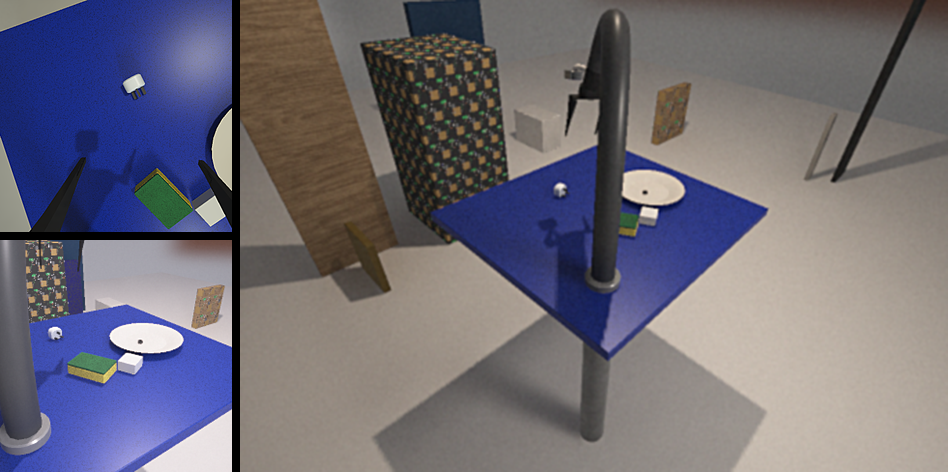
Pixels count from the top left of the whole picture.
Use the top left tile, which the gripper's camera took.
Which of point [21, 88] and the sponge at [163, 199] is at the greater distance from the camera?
I'd go with point [21, 88].
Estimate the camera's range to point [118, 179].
Looks like 40.2 cm.
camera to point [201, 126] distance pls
Roughly 34.9 cm from the viewpoint.
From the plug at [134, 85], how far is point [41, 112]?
They're about 23.7 cm apart.
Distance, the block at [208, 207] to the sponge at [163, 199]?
My estimate is 9.5 cm.
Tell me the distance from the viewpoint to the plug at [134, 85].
It's 33.0 cm away.
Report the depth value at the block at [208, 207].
33.9 cm, roughly.
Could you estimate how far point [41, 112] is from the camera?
About 42.0 cm.
